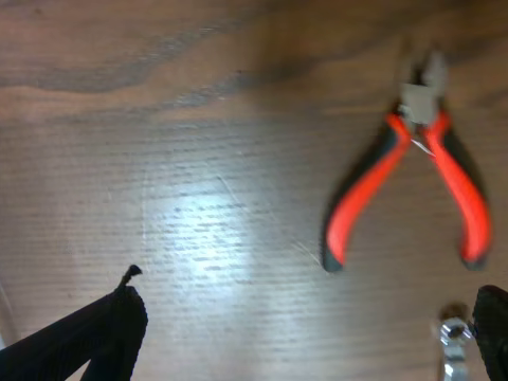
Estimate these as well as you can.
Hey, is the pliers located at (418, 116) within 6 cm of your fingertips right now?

nope

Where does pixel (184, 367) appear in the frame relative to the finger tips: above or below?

below

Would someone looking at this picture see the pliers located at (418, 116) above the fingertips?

yep

